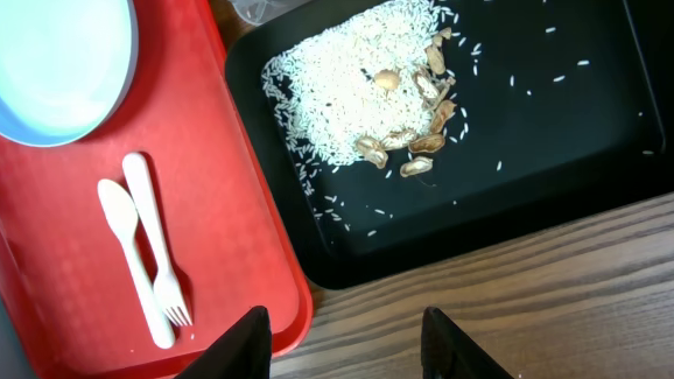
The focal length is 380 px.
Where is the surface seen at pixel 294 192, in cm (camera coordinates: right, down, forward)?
(-3.2, 0.3, 29.3)

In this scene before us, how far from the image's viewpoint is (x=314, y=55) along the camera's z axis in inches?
10.94

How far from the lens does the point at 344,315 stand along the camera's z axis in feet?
1.02

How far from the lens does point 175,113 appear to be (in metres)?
0.31

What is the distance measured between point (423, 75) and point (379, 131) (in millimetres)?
49

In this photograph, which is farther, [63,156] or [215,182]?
[63,156]

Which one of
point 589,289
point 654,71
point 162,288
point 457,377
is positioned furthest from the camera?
point 162,288

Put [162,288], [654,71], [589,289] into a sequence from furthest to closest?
[162,288] > [589,289] > [654,71]

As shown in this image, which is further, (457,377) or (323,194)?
(323,194)

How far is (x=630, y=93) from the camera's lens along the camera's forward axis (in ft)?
0.80

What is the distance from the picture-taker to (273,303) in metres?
0.32

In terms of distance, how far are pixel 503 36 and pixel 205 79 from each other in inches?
8.77

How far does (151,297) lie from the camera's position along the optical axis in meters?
0.34

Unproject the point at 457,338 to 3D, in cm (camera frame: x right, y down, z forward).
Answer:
(2.4, 2.9, 7.4)

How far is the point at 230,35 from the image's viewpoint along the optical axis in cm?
29.2

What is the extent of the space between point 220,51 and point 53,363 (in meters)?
0.35

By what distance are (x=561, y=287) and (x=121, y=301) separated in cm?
37.5

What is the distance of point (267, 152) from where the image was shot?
0.28 m

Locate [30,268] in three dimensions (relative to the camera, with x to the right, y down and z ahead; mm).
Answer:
(-296, 77, 370)

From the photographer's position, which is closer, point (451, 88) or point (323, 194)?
point (451, 88)

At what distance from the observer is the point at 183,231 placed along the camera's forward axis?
0.33 m

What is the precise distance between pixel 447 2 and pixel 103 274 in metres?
0.37

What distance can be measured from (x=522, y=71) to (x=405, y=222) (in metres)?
0.13
